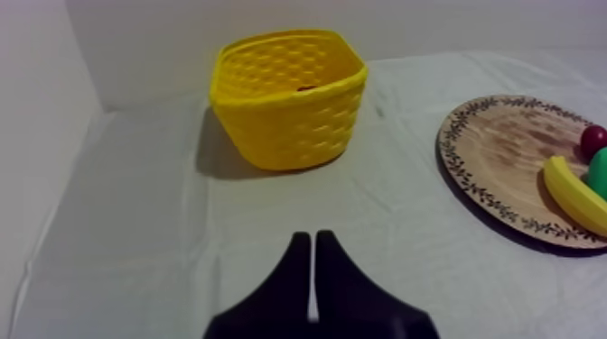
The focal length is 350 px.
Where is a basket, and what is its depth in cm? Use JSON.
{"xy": [288, 100], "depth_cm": 36.9}
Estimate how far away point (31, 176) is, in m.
0.396
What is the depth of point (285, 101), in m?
0.368
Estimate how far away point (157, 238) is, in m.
0.380
